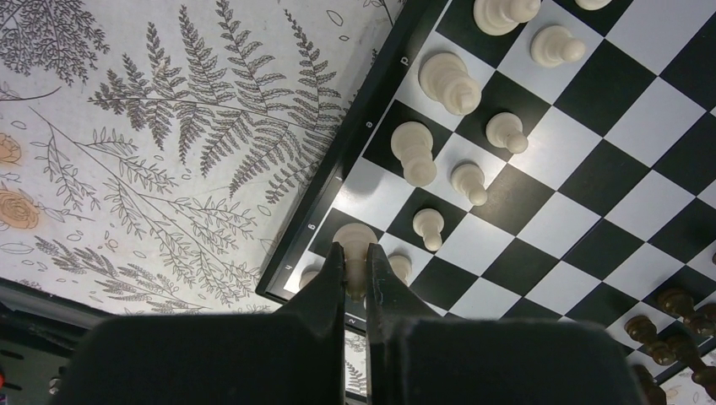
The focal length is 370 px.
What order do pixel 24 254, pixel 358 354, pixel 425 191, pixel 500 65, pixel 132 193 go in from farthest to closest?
pixel 24 254, pixel 132 193, pixel 425 191, pixel 500 65, pixel 358 354

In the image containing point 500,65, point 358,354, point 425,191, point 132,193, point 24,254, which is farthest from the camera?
point 24,254

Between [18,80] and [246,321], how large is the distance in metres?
0.227

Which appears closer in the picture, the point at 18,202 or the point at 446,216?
the point at 446,216

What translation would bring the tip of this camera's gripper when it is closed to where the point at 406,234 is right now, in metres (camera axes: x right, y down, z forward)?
(0.025, -0.003, 0.048)

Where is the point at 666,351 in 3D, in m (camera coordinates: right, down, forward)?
(0.172, 0.082, 0.204)

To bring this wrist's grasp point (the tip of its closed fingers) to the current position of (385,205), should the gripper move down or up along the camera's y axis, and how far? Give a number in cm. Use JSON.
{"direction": "up", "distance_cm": 1.9}

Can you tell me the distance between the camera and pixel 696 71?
155mm

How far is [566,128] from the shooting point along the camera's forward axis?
6.60 inches

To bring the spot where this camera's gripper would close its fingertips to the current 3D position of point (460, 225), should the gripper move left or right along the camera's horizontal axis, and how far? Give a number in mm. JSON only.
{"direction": "right", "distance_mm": 53}

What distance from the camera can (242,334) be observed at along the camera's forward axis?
0.107 feet

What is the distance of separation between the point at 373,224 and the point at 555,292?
0.388 ft

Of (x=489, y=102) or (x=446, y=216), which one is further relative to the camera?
(x=446, y=216)

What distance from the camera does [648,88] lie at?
0.520ft

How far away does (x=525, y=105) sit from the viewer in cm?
16.3

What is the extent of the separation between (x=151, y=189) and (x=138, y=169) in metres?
0.013

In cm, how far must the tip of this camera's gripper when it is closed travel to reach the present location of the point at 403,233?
5.3

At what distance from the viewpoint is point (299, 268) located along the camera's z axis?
21.0 centimetres

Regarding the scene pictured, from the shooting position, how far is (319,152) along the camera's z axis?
19.3 centimetres

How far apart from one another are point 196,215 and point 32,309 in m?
0.155

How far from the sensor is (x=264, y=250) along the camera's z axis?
22.5cm

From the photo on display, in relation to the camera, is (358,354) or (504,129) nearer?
(358,354)

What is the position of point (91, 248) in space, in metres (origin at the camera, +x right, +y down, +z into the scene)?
(-0.169, 0.026, 0.227)

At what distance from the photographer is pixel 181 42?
16.8 cm

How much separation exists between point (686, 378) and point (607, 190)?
0.207 m

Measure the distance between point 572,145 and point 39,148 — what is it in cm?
27.5

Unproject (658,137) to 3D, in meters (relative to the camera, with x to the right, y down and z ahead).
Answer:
(0.139, -0.032, 0.169)
